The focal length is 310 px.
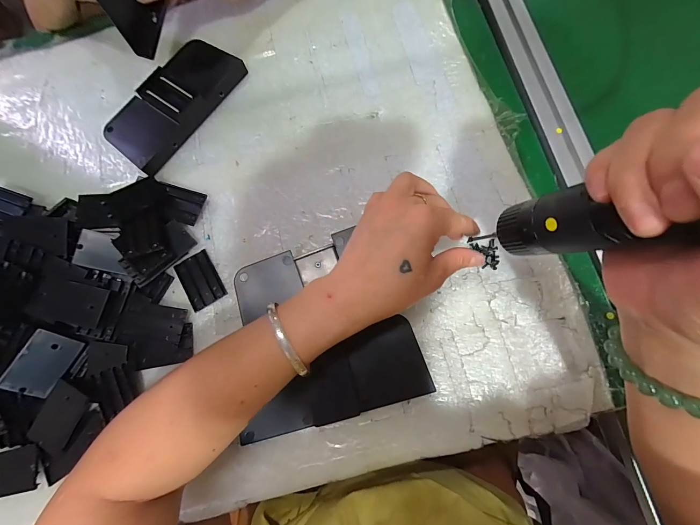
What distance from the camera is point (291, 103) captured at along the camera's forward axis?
1.162 feet

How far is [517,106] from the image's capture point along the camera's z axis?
34.7 centimetres

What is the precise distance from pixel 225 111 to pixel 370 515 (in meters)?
0.41

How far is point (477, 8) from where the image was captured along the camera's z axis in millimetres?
382

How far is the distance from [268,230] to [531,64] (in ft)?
1.17

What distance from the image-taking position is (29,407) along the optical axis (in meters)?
0.27

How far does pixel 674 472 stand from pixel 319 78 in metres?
0.45

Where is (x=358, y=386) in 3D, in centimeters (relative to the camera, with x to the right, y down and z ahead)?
(0.7, 10.2, 25.4)

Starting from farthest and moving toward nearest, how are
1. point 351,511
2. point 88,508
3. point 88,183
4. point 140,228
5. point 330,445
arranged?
point 88,183 → point 140,228 → point 330,445 → point 351,511 → point 88,508

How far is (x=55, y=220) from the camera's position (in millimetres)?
296

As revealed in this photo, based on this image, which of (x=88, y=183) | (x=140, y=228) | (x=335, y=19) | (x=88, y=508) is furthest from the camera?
(x=335, y=19)

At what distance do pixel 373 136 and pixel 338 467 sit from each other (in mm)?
326

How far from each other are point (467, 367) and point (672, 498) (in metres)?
0.14

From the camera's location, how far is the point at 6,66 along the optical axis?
38.9 cm

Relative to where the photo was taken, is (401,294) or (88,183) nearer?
(401,294)

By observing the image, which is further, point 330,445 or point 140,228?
point 140,228

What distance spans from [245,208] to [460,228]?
0.726 ft

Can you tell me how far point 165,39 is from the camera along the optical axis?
0.37 metres

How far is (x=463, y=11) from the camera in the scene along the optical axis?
1.252 feet

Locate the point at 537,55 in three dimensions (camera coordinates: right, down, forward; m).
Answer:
(0.218, -0.241, 0.359)

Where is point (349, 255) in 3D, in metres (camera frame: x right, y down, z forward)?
(0.000, -0.005, 0.213)

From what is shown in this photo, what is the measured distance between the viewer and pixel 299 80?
14.29 inches
